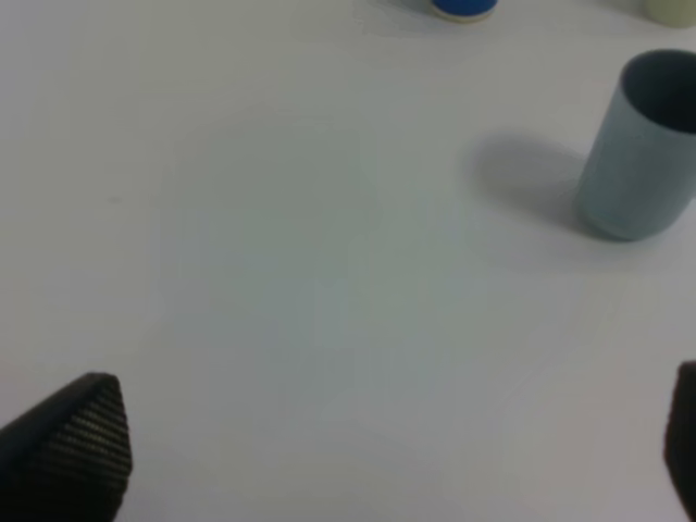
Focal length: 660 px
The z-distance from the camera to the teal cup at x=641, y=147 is 34.5 cm.
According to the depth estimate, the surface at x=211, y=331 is 38.3 cm from the camera.
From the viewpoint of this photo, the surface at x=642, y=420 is 34.1 cm away.
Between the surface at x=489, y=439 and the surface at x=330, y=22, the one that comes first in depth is the surface at x=489, y=439.
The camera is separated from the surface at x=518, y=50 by 52.5 cm.
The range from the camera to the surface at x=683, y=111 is 37.1 cm.
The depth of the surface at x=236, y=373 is 36.9 cm.
